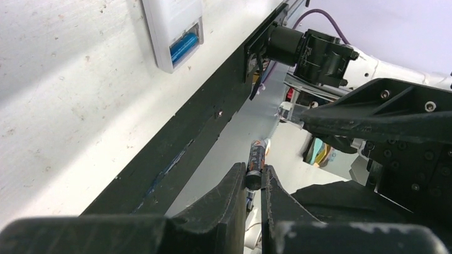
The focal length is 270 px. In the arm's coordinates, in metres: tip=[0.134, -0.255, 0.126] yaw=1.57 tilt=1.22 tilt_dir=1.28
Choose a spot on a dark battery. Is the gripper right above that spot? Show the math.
Dark battery: pixel (256, 161)
Spot straight below the gripper: (77, 100)
Error right in the image ≈ 0.003 m
Error up in the image ≈ 0.003 m
Image right, in the arm's axes = (cos(yaw), sin(yaw)) = (cos(1.57), sin(1.57)) = (0.001, 1.000)
Image up, in the arm's axes = (-sin(yaw), cos(yaw)) = (-1.000, 0.001)
Move = error right * image right + error up * image up = 0.003 * (0.001, 1.000) + 0.003 * (-1.000, 0.001) = (-0.003, 0.003) m
New position = tip + move = (0.134, -0.255) + (-0.003, 0.003) = (0.131, -0.252) m
Distance to move = sqrt((-0.003)^2 + 0.003^2) = 0.004 m
Lined up (within 0.02 m)? 0.004 < 0.02, so yes
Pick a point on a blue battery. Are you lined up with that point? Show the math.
Blue battery: pixel (183, 45)
Spot straight below the gripper: (77, 100)
Error right in the image ≈ 0.092 m
Error up in the image ≈ -0.041 m (measured parallel to the ground, though from here the point appears above the landing spot)
Image right, in the arm's axes = (cos(yaw), sin(yaw)) = (cos(1.57), sin(1.57)) = (0.001, 1.000)
Image up, in the arm's axes = (-sin(yaw), cos(yaw)) = (-1.000, 0.001)
Move = error right * image right + error up * image up = 0.092 * (0.001, 1.000) + (-0.041) * (-1.000, 0.001) = (0.041, 0.092) m
New position = tip + move = (0.134, -0.255) + (0.041, 0.092) = (0.175, -0.163) m
Distance to move = sqrt(0.041^2 + 0.092^2) = 0.101 m
Lined up (within 0.02 m)? 0.101 >= 0.02, so no
